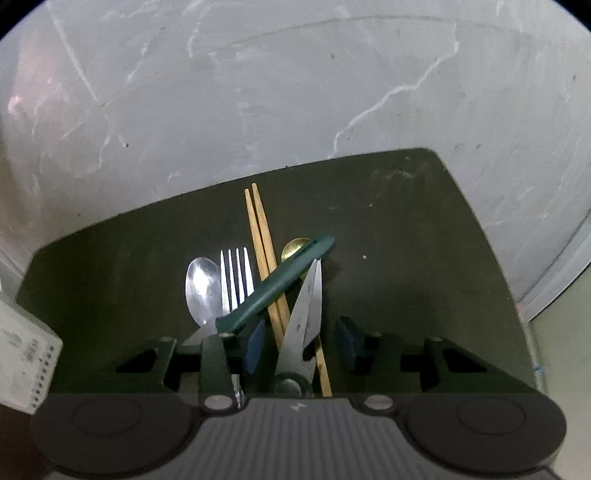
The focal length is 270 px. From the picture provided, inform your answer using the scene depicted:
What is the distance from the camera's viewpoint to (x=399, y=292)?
167 mm

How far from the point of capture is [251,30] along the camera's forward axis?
0.579 ft

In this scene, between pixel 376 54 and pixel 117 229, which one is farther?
pixel 117 229

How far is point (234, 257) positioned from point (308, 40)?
0.662 feet

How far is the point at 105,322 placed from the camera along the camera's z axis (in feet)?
0.672

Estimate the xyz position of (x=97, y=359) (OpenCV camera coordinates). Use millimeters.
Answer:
(-180, 94, 185)

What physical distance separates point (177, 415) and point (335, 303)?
0.137 metres

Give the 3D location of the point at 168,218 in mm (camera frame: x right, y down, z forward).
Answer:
(-129, -37, 253)

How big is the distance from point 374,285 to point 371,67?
8.10 inches

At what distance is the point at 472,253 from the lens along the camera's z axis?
16.8cm

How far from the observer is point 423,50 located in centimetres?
19.3

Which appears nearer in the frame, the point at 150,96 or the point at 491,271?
the point at 491,271

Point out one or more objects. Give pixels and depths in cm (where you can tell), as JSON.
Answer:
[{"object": "gold spoon", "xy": [293, 245]}, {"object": "black table", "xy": [424, 229], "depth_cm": 18.6}]

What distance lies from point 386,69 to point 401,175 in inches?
4.48

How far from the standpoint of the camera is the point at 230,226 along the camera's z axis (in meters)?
0.227

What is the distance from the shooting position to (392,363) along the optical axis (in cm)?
7.4

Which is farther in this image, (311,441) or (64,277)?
(64,277)

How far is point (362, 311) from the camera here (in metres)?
0.167
